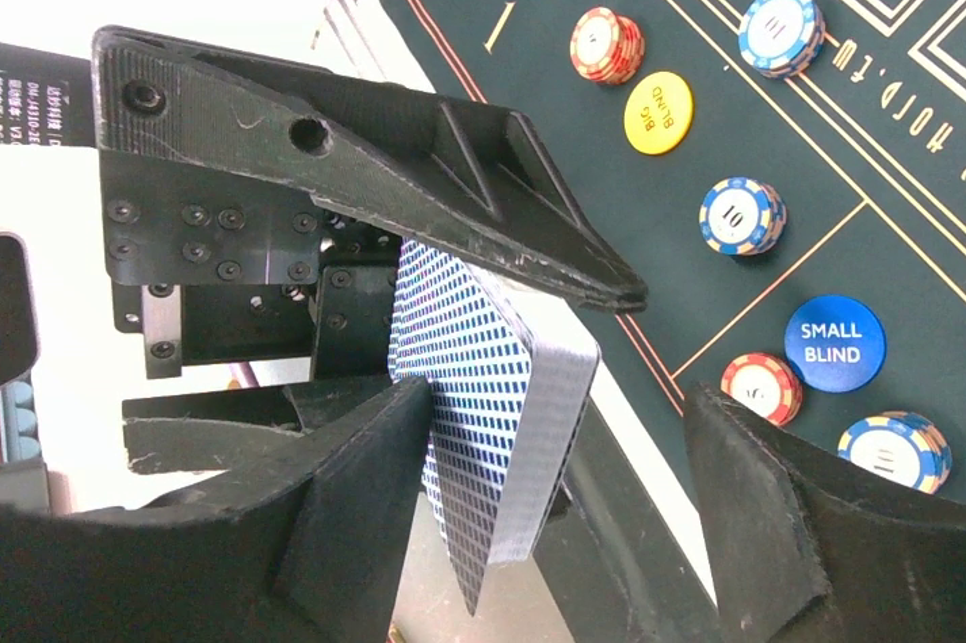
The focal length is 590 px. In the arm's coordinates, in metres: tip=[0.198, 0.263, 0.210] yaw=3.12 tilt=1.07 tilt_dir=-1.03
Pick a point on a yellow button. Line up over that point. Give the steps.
Yellow button: pixel (659, 108)
Spot straight below the gripper: (556, 389)
Gap right in the picture ≈ -0.107 m (as if seen from straight overhead; perspective puts the point's pixel right of the landing spot)
Gap up in the picture ≈ 0.137 m
Picture right, in the arm's axes = (cos(yaw), sin(yaw)) = (cos(3.12), sin(3.12)) = (-1.000, 0.022)
Picture up, in the arm's axes = (-sin(yaw), cos(yaw)) = (-0.022, -1.000)
Move = gap right × picture right + gap up × picture up = -0.107 × (-1.000, 0.022) + 0.137 × (-0.022, -1.000) = (0.104, -0.139) m
New position = tip + move = (0.198, 0.263) + (0.104, -0.139) = (0.302, 0.124) m
Distance to move = √(0.104² + (-0.139)²) = 0.174 m
Lined up to begin with (within 0.02 m)? 0.174 ≥ 0.02, so no
